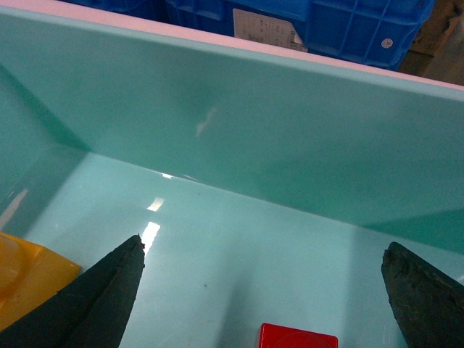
Query: In the gripper's frame, where vertically is the small glossy red plastic brick compared with the gripper's line of pointing? Use a full sentence.
Result: Aligning the fingers with the small glossy red plastic brick, as seen in the wrist camera, takes a vertical move of 38 mm down.
Query: How far does the small glossy red plastic brick sit to either side of the jaws? Use a full sentence.
Result: The arm's lateral step to align the jaws with the small glossy red plastic brick is 6 mm right.
Query: In the approach direction, what's the distance between the fingertips and the blue box at [373, 32]? Use a full sentence.
Result: The approach depth from the fingertips to the blue box at [373, 32] is about 246 mm.
Query: What left-right shift would put the TCP in line with the blue box at [373, 32]? Use a full sentence.
Result: To be in line with the blue box at [373, 32], the fingertips should slide 123 mm right.
